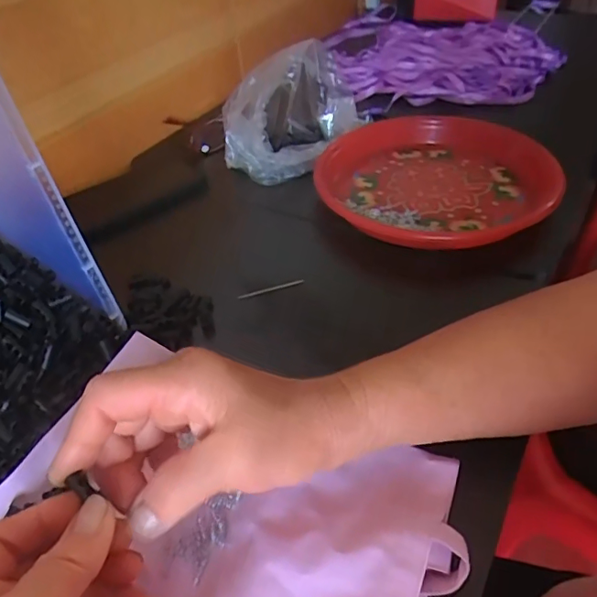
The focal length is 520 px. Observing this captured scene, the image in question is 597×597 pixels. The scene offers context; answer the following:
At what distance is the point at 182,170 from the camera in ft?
1.988

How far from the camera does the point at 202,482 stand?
0.736 ft

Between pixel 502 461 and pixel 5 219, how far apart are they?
38.6 cm

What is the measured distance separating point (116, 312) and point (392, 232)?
0.238 meters

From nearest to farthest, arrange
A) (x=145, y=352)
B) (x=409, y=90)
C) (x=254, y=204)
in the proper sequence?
(x=145, y=352) → (x=254, y=204) → (x=409, y=90)

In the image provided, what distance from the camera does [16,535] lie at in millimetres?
219

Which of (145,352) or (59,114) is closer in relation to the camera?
(145,352)

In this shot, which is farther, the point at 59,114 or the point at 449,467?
the point at 59,114

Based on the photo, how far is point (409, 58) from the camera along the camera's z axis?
2.411 feet

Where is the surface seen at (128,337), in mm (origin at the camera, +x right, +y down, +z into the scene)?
(-127, 29, 388)

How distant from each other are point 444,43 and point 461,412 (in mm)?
668

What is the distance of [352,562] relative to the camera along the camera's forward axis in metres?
0.258

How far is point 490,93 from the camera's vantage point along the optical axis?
685 mm

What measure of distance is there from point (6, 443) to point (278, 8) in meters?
0.757

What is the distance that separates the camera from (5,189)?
1.184 ft

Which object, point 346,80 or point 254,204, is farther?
point 346,80

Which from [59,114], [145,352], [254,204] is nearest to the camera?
[145,352]

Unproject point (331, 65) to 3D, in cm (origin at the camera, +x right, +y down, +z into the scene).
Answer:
(3.6, -25.0, 55.5)

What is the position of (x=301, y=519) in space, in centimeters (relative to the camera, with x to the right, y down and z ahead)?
(0.2, 12.0, 28.1)

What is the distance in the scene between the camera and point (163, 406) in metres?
0.226

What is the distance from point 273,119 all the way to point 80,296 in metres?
0.299

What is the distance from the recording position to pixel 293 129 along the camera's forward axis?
62.3 centimetres

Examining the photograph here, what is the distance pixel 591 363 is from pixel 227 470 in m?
0.213
